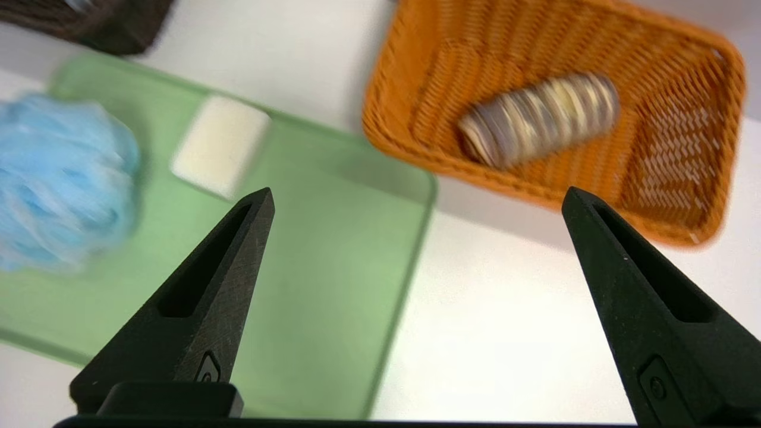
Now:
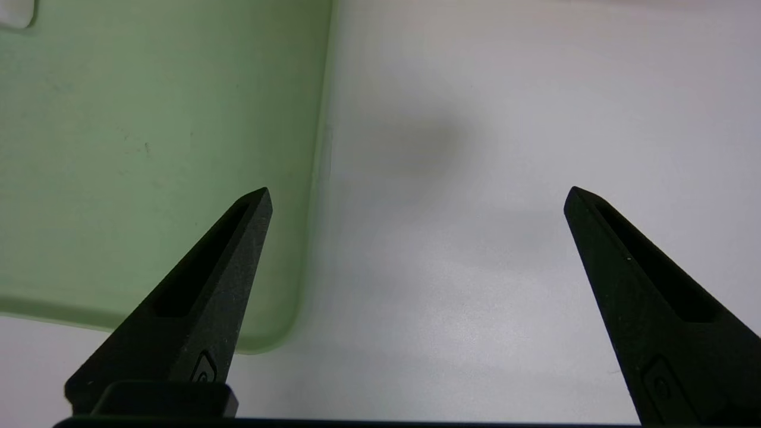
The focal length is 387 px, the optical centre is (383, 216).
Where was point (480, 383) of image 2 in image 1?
out of view
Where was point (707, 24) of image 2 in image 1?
hidden
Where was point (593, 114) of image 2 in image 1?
[565, 314]
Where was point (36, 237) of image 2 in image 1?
hidden
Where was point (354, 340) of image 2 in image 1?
out of view
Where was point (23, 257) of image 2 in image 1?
hidden
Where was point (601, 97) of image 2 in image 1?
[570, 305]
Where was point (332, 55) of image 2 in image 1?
[415, 250]
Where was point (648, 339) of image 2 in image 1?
on the gripper
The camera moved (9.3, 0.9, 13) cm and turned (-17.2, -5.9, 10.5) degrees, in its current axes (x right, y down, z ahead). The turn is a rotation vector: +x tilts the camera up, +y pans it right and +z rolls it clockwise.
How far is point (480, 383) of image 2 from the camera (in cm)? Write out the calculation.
Match in image 1: out of view, so can't triangulate
Depth by eye ≈ 24.0 cm
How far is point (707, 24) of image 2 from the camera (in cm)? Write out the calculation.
Match in image 1: hidden, so can't triangulate
Depth by eye ≈ 21.4 cm
